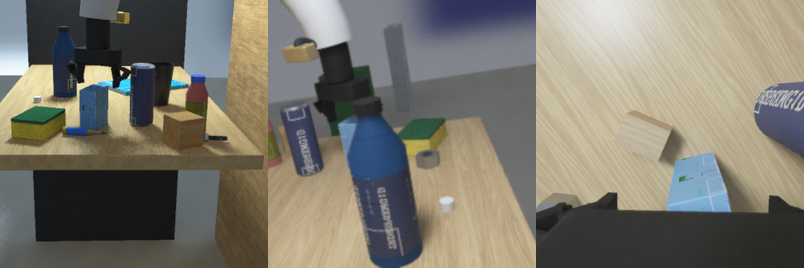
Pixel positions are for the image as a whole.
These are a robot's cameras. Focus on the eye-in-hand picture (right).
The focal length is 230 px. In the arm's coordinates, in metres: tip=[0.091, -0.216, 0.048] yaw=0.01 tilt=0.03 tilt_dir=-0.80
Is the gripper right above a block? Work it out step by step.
Block: at (643, 134)
Spot straight below the gripper: (691, 162)
Offset right in the picture ~ -0.042 m
Offset up in the picture ~ 0.031 m
Picture right, in the arm's axes = (cos(yaw), sin(yaw)) = (cos(0.01), sin(0.01)) = (1.000, 0.010)
Picture up, in the arm's axes = (-sin(yaw), cos(yaw)) = (-0.010, 1.000)
Move = offset right * picture right + offset up * picture up = -0.042 * (1.000, 0.010) + 0.031 * (-0.010, 1.000) = (-0.042, 0.031) m
New position = tip + move = (0.091, -0.216) + (-0.042, 0.031) = (0.049, -0.185) m
Length of the move = sqrt((-0.042)**2 + 0.031**2) = 0.052 m
Lined up (within 0.02 m)? 0.052 >= 0.02, so no
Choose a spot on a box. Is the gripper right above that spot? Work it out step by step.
Box: at (698, 186)
Spot straight below the gripper: (691, 162)
Offset right in the picture ~ 0.003 m
Offset up in the picture ~ 0.007 m (measured in the arm's xy plane; from this camera angle, the point appears below the landing spot)
Picture right, in the arm's axes = (cos(yaw), sin(yaw)) = (cos(0.01), sin(0.01)) = (1.000, 0.010)
Picture up, in the arm's axes = (-sin(yaw), cos(yaw)) = (-0.010, 1.000)
Move = offset right * picture right + offset up * picture up = 0.003 * (1.000, 0.010) + 0.007 * (-0.010, 1.000) = (0.003, 0.007) m
New position = tip + move = (0.091, -0.216) + (0.003, 0.007) = (0.094, -0.209) m
Length of the move = sqrt(0.003**2 + 0.007**2) = 0.008 m
Lined up (within 0.02 m)? 0.008 < 0.02, so yes
